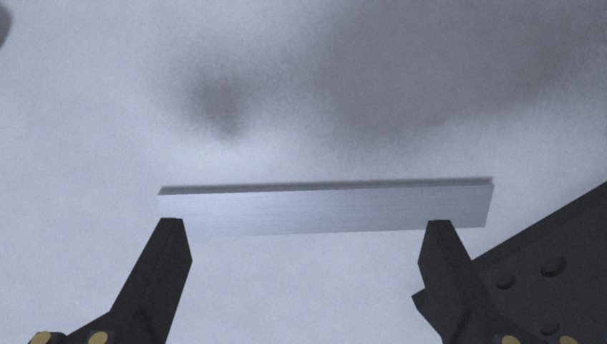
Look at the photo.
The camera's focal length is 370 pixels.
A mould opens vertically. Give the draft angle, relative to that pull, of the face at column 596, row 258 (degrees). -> 90°.
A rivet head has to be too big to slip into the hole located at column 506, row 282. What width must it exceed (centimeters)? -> 1.3 cm.
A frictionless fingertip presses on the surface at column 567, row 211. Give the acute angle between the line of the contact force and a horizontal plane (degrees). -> 0°.
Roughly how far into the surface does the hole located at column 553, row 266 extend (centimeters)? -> 0.5 cm.
